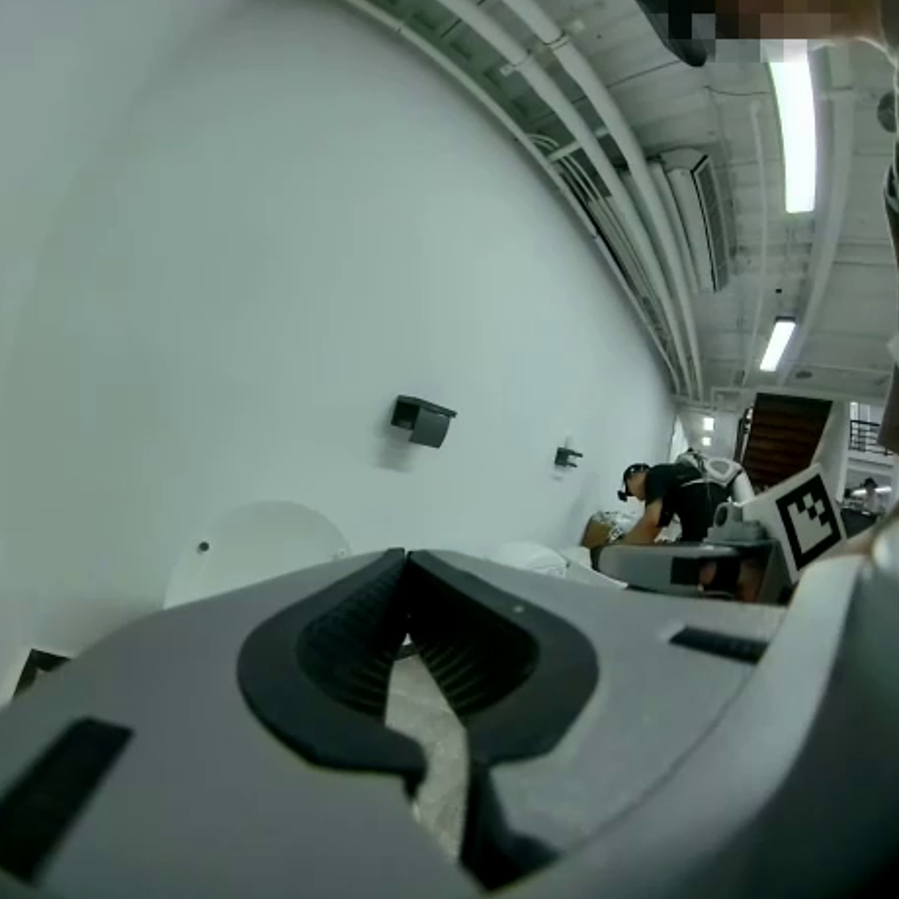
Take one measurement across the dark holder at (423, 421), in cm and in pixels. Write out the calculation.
Physical span ≈ 18.6 cm
Edge pixels: (390, 411), (446, 431)
Span in the image = √((446 − 390)² + (431 − 411)²) = 59 px
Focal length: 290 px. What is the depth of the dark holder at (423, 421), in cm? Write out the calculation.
Distance = focal length × physical span ÷ span in the image = 290 × 18.6 ÷ 59 = 91.4 cm
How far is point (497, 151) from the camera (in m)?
1.094
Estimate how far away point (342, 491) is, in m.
0.873
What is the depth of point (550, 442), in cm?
154.9
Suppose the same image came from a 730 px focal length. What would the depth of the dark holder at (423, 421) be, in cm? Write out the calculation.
Distance = focal length × physical span ÷ span in the image = 730 × 18.6 ÷ 59 = 230.1 cm
